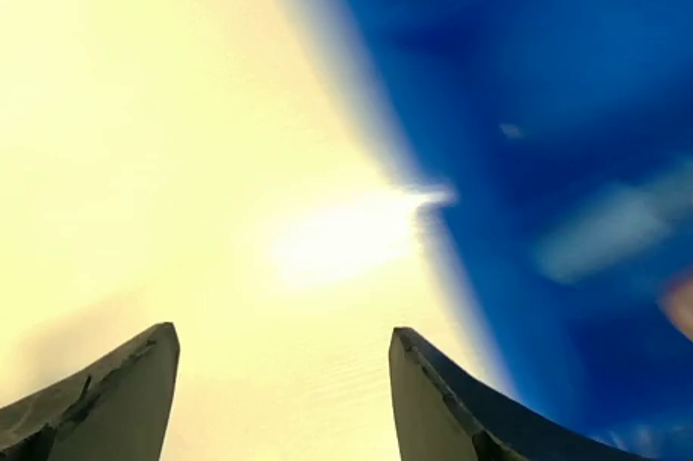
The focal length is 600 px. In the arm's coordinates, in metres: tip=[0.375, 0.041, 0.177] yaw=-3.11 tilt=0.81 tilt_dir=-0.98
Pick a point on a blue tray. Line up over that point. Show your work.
Blue tray: at (568, 52)
Going straight down, the gripper lands at: (456, 243)
Offset right in the picture ≈ 0.044 m
Offset up in the picture ≈ 0.084 m
Picture right, in the arm's axes = (cos(yaw), sin(yaw)) = (cos(-3.11), sin(-3.11)) = (-1.000, -0.032)
Picture up, in the arm's axes = (-sin(yaw), cos(yaw)) = (0.032, -1.000)
Move = offset right × picture right + offset up × picture up = 0.044 × (-1.000, -0.032) + 0.084 × (0.032, -1.000) = (-0.041, -0.085) m
Target = tip + move = (0.375, 0.041) + (-0.041, -0.085) = (0.334, -0.044) m
Length of the move = √((-0.041)² + (-0.085)²) = 0.094 m
Lined up already (within 0.02 m)? 0.094 ≥ 0.02, so no
